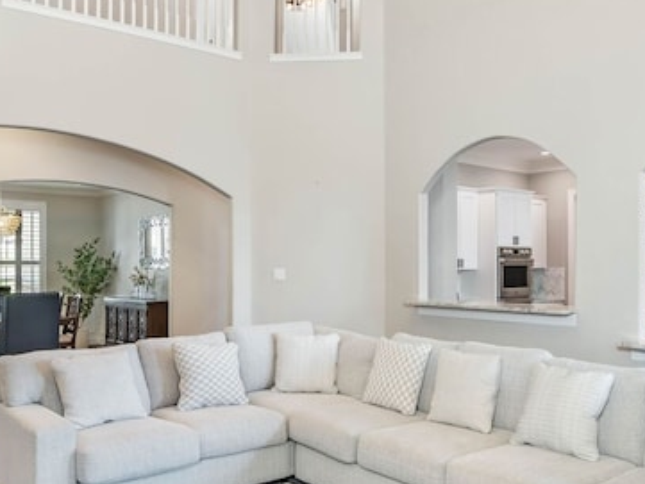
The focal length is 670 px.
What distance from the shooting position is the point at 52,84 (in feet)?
18.0

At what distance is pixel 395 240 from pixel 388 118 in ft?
3.87

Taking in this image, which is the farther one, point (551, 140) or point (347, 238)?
point (347, 238)

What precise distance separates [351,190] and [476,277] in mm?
2855

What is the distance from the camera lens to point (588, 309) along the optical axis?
477 centimetres

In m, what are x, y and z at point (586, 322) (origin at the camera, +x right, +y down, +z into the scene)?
(1.96, 0.59, 4.79)

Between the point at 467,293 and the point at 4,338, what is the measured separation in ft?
17.6

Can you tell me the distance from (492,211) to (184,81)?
14.2 ft

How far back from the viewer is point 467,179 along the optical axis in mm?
8957

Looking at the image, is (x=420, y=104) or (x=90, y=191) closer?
(x=420, y=104)

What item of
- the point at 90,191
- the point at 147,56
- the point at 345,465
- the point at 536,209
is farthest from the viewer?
the point at 90,191

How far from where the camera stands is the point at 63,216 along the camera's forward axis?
12062 mm

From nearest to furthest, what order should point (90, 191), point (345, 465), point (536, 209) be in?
point (345, 465) → point (536, 209) → point (90, 191)

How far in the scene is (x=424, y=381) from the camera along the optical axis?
13.4 ft

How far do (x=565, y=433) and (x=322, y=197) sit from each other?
3.95 metres

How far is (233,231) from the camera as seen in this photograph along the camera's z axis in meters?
6.55

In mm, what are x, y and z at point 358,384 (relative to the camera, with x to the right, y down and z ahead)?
(252, 981, 4544)

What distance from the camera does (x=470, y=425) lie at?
3.58m

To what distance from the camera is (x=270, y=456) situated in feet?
13.6

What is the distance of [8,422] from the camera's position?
3.83m

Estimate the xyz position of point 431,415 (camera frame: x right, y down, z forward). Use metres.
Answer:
(0.64, 1.01, 3.81)

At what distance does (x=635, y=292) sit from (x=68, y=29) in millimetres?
4753

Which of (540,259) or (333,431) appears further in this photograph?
(540,259)
